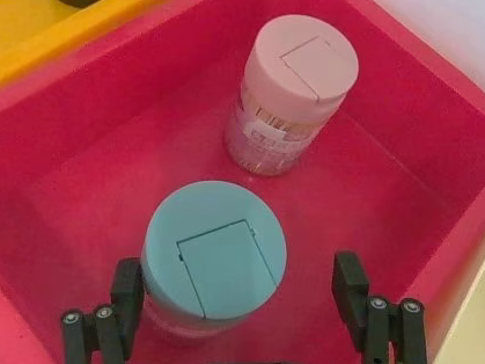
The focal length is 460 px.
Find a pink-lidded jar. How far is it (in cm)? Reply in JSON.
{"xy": [301, 73], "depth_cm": 19.6}
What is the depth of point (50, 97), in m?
0.198
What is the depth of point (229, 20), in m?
0.262
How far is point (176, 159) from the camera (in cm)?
25.8
